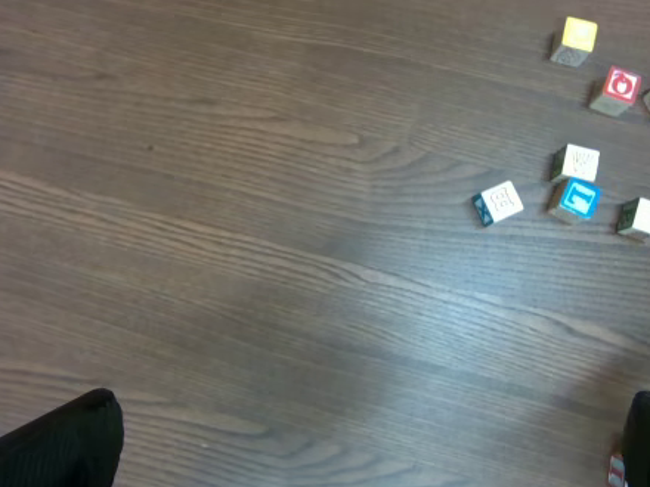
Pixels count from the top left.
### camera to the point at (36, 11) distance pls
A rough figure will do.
51 centimetres

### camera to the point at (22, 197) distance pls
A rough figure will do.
48 centimetres

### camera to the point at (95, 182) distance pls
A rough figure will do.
48 centimetres

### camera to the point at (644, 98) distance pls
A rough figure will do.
45 centimetres

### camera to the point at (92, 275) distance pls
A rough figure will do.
47 centimetres

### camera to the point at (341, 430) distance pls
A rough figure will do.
43 centimetres

